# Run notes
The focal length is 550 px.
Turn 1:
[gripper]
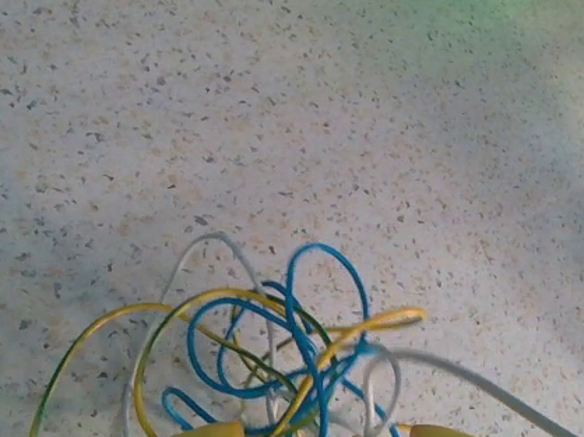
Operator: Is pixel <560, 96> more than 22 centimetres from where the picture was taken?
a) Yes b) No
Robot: a) Yes
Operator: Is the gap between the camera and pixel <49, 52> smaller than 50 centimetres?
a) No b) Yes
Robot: b) Yes
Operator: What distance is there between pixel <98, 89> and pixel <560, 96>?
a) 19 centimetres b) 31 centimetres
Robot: b) 31 centimetres
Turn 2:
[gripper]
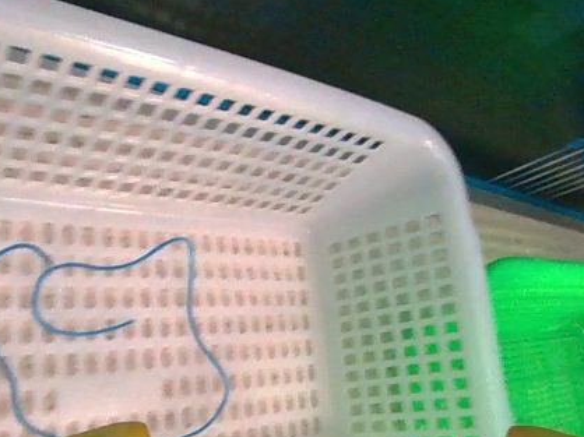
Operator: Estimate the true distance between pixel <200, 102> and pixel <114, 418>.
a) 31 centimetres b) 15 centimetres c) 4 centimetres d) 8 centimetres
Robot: b) 15 centimetres
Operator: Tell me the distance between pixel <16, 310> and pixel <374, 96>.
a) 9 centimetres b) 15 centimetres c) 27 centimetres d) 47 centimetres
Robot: c) 27 centimetres
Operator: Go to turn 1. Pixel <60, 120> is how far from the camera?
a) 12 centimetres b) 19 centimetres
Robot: b) 19 centimetres
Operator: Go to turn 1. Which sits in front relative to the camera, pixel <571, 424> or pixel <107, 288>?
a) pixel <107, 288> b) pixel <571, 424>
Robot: a) pixel <107, 288>
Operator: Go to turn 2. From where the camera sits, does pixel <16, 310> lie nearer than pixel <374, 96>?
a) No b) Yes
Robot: b) Yes
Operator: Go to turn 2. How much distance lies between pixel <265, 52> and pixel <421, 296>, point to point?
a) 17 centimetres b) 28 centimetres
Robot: a) 17 centimetres
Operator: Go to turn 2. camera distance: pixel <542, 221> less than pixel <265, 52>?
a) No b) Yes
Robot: a) No
